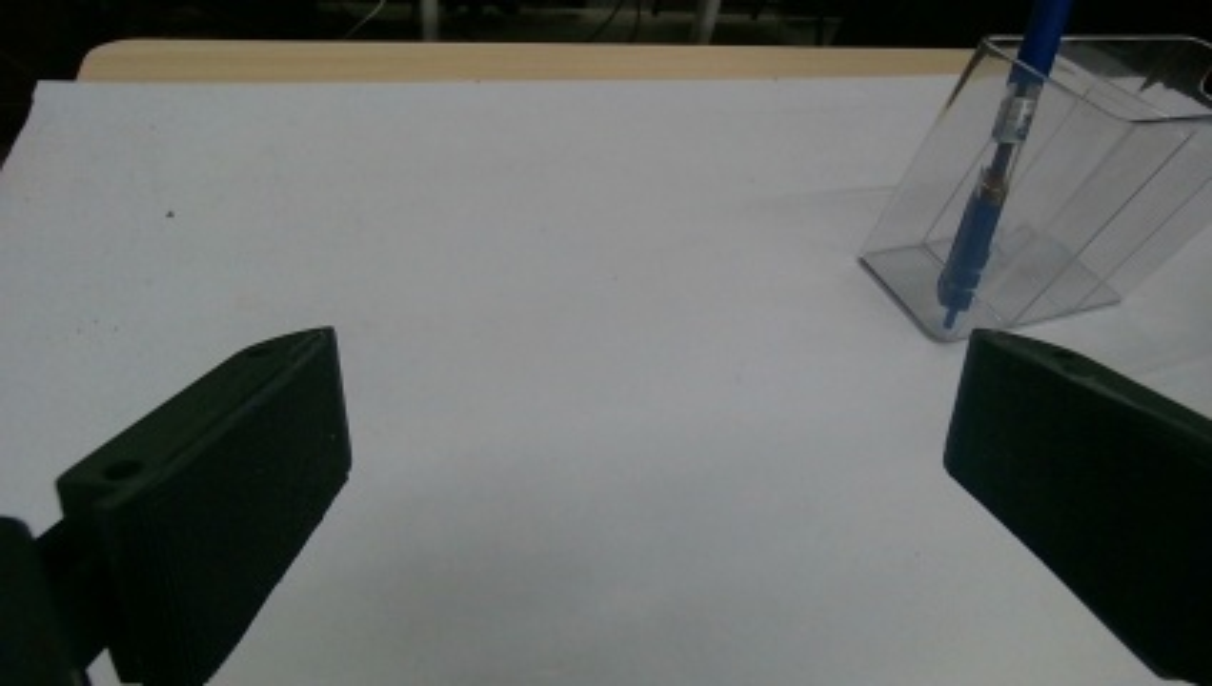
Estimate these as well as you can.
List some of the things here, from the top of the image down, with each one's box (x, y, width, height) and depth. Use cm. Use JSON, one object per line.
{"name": "blue pen", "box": [938, 0, 134, 329], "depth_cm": 24.7}
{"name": "clear plastic pen holder", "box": [860, 37, 352, 303], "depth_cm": 20.3}

